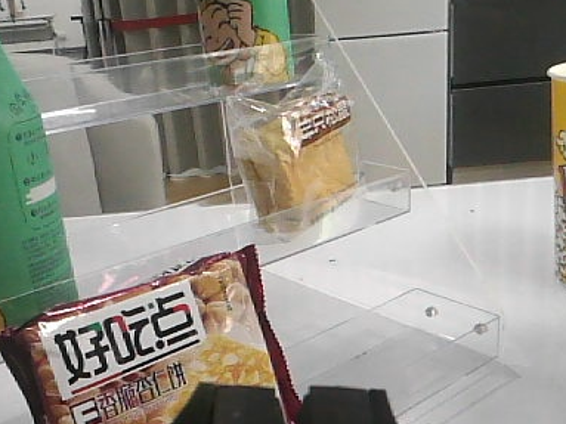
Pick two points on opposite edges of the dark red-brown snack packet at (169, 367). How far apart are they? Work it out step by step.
Actual size ≈ 13.5 cm
Edge pixels: (34, 420), (271, 329)
Size in pixels = √((271 - 34)² + (420 - 329)²) = 254 px
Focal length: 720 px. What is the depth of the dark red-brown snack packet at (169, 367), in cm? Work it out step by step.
Distance from the camera = focal length × actual size / size in pixels = 720 × 13.5 / 254 = 38.3 cm
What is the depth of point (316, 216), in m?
0.48
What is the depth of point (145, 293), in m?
0.36
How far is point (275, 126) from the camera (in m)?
0.47
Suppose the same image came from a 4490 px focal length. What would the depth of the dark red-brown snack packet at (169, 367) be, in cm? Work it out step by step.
Distance from the camera = focal length × actual size / size in pixels = 4490 × 13.5 / 254 = 238.6 cm
